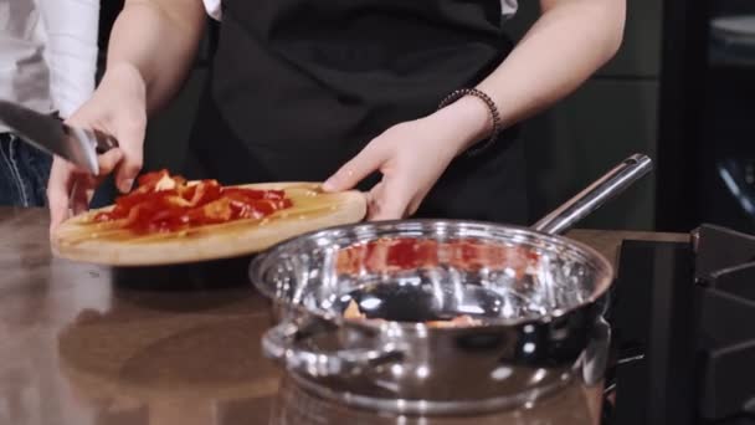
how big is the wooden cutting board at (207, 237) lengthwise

about 0.3 metres

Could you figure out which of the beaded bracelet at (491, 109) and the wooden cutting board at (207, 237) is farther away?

the beaded bracelet

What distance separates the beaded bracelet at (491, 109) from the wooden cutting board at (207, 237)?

about 0.4 metres

